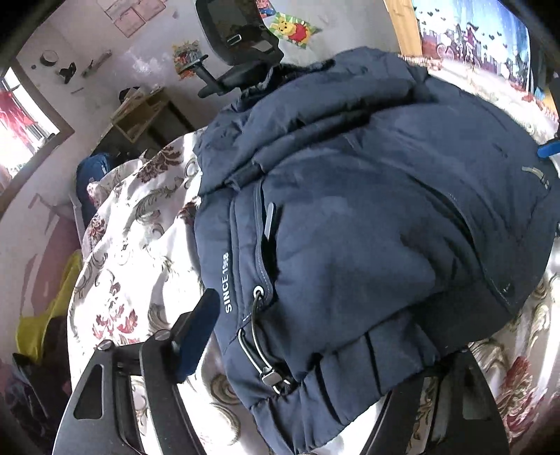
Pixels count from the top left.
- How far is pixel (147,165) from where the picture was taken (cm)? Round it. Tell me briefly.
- Roughly 44 cm from the viewpoint.
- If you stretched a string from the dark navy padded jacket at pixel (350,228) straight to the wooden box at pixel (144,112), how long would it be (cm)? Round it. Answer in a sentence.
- I get 136 cm.
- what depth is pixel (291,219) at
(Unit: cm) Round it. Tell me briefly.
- Close to 19 cm.
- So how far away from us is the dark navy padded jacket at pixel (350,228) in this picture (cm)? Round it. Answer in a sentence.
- Its depth is about 15 cm.
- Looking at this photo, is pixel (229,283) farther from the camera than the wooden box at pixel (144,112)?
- no
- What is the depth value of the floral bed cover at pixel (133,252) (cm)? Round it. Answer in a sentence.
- It's 31 cm away.
